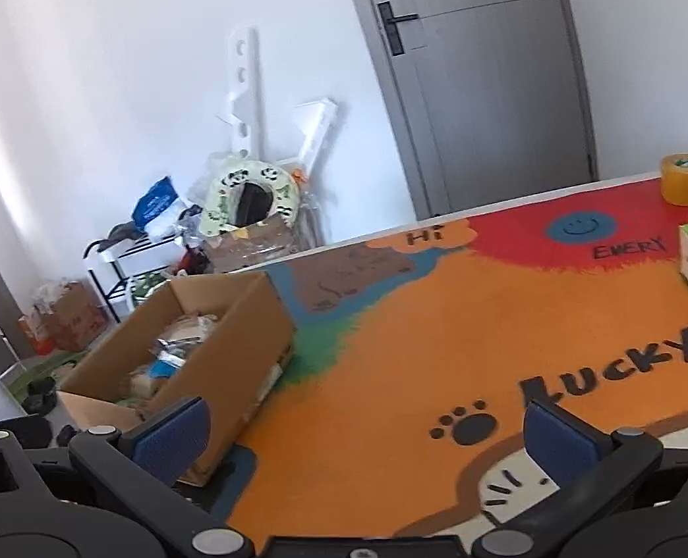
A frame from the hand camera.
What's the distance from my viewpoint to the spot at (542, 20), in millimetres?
Roughly 1734 millimetres from the viewpoint.
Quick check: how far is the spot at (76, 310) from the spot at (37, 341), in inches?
roughly 15.5 inches
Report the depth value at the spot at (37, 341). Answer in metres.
2.538 metres, roughly.
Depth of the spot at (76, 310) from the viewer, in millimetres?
It's roughly 2483 millimetres from the lens.
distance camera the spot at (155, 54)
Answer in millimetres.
Roughly 1945 millimetres.
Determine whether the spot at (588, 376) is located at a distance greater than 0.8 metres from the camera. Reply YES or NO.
NO
